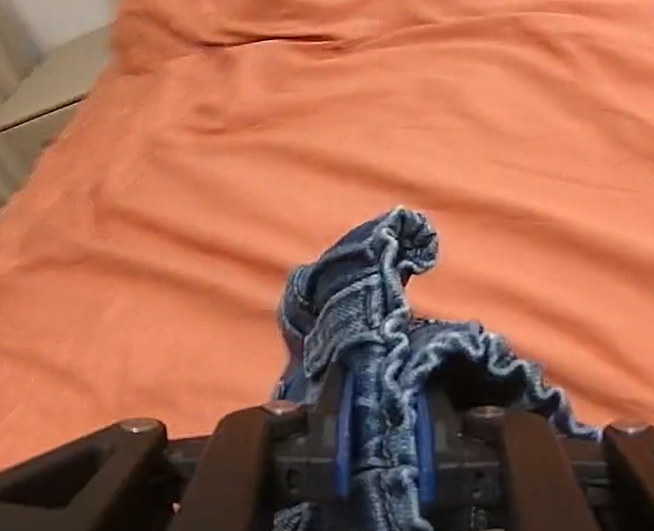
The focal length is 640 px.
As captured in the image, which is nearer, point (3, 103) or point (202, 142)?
point (202, 142)

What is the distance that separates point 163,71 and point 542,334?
0.795 m

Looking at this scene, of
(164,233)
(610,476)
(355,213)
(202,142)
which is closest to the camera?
(610,476)

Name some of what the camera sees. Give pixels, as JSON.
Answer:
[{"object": "jeans", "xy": [383, 298]}]

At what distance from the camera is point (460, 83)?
2.089 ft

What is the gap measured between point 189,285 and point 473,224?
258 mm

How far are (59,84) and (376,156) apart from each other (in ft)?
3.750

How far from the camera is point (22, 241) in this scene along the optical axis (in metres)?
0.793

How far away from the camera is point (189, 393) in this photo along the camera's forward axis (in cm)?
52.6

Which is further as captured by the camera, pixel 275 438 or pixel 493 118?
pixel 493 118

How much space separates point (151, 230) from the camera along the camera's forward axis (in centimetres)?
67.4

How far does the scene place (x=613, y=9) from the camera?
60.6 centimetres

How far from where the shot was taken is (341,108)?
2.266 feet

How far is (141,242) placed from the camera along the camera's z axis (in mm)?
655

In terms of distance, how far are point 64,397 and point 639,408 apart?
1.613ft

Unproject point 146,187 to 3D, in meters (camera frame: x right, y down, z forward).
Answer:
(-0.214, -0.089, 0.748)

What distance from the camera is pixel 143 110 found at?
2.961 feet

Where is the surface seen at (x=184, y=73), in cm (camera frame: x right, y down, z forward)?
(-20.9, -27.4, 89.9)
